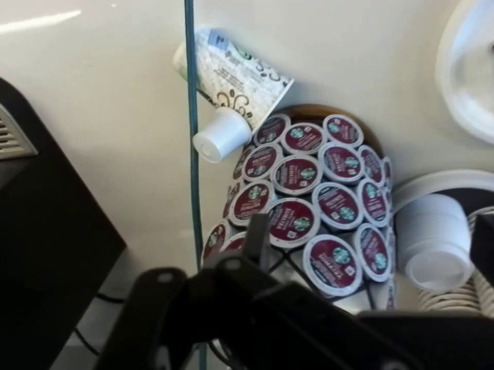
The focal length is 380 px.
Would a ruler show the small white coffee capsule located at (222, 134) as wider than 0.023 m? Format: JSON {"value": true}
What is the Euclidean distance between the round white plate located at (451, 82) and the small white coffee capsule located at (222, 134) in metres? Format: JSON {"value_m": 0.260}
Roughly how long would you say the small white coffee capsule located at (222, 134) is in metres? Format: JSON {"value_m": 0.058}
